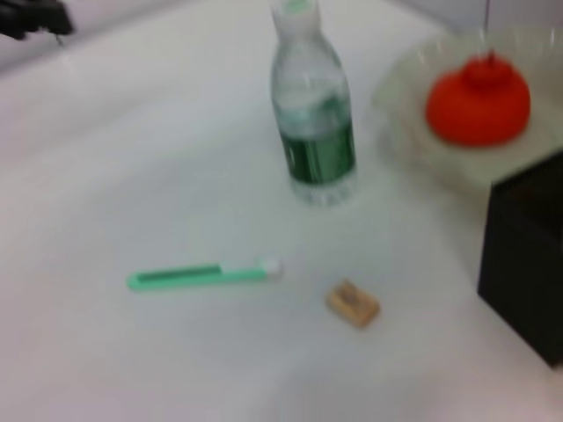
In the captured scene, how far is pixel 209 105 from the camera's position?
609mm

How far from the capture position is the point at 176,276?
1.404ft

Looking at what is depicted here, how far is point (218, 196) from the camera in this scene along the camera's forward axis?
0.495 m

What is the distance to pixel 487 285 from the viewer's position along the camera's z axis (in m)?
0.355

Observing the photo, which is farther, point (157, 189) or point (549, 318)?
point (157, 189)

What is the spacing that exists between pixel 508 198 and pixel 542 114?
0.786 ft

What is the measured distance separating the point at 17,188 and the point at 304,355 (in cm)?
37.2

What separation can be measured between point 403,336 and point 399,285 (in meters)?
0.042

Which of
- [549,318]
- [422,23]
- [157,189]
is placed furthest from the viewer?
[422,23]

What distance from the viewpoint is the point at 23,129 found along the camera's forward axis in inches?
25.21

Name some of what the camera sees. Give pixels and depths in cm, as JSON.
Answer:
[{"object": "bottle", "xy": [314, 123], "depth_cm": 39.6}]

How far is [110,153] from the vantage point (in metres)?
0.575

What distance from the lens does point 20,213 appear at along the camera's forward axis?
20.83 inches

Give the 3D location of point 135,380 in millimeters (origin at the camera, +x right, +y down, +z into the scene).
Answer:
(-106, 117, 375)

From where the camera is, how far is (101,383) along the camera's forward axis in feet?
1.240

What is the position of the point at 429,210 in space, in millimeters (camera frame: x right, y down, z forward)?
(116, -1, 437)

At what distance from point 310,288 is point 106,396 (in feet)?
0.527

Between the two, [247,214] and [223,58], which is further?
[223,58]
